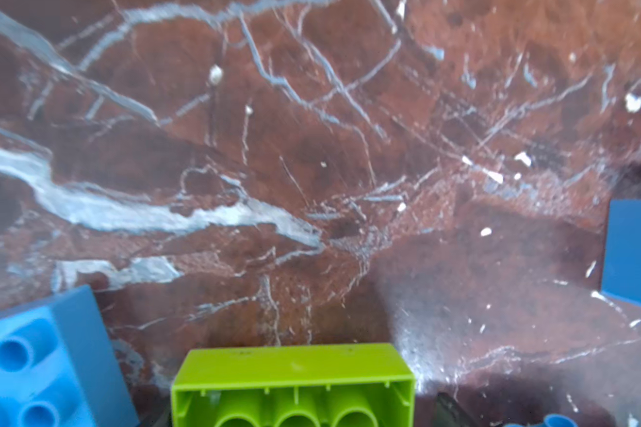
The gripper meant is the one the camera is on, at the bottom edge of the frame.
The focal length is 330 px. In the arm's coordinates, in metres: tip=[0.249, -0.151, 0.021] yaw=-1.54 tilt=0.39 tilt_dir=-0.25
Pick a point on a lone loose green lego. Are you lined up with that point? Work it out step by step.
Lone loose green lego: pixel (292, 368)
Where the gripper would land: (304, 417)
Offset right in the image ≈ -0.004 m
Offset up in the image ≈ 0.015 m
Image right, in the arm's axes = (cos(yaw), sin(yaw)) = (cos(-1.54), sin(-1.54)) = (0.031, -1.000)
Image up, in the arm's axes = (-sin(yaw), cos(yaw)) = (1.000, 0.031)
Move = offset right × image right + offset up × image up = -0.004 × (0.031, -1.000) + 0.015 × (1.000, 0.031) = (0.015, 0.004) m
New position = tip + move = (0.249, -0.151) + (0.015, 0.004) = (0.264, -0.147) m
Length of the move = √(0.015² + 0.004²) = 0.016 m
Lined up (within 0.02 m)? 0.016 < 0.02, so yes
